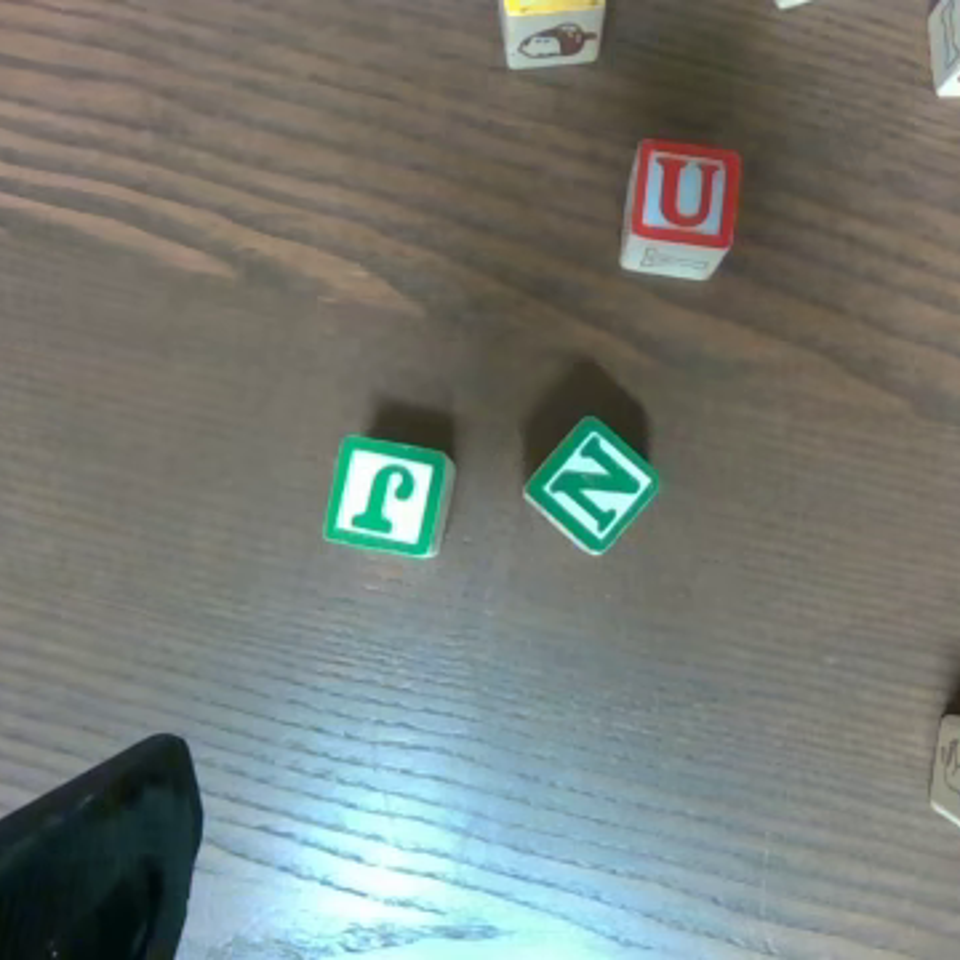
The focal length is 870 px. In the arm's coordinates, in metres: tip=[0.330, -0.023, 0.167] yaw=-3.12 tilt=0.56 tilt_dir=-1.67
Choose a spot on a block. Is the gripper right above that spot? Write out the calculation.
Block: at (684, 185)
Going straight down, the gripper lands at: (530, 644)
Error right in the picture ≈ 0.042 m
Error up in the picture ≈ 0.135 m
Picture right, in the arm's axes = (cos(yaw), sin(yaw)) = (cos(-3.12), sin(-3.12)) = (-1.000, -0.022)
Picture up, in the arm's axes = (-sin(yaw), cos(yaw)) = (0.022, -1.000)
Move = error right * picture right + error up * picture up = 0.042 * (-1.000, -0.022) + 0.135 * (0.022, -1.000) = (-0.039, -0.136) m
Target = tip + move = (0.330, -0.023) + (-0.039, -0.136) = (0.291, -0.159) m
Length of the move = sqrt((-0.039)^2 + (-0.136)^2) = 0.141 m
Lined up (within 0.02 m)? 0.141 >= 0.02, so no
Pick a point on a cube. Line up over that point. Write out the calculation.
Cube: at (393, 489)
Going straight down, the gripper lands at: (530, 644)
Error right in the picture ≈ -0.039 m
Error up in the picture ≈ 0.045 m
Picture right, in the arm's axes = (cos(yaw), sin(yaw)) = (cos(-3.12), sin(-3.12)) = (-1.000, -0.022)
Picture up, in the arm's axes = (-sin(yaw), cos(yaw)) = (0.022, -1.000)
Move = error right * picture right + error up * picture up = -0.039 * (-1.000, -0.022) + 0.045 * (0.022, -1.000) = (0.040, -0.044) m
Target = tip + move = (0.330, -0.023) + (0.040, -0.044) = (0.370, -0.067) m
Length of the move = sqrt(0.040^2 + (-0.044)^2) = 0.059 m
Lined up to begin with (within 0.02 m)? 0.059 >= 0.02, so no
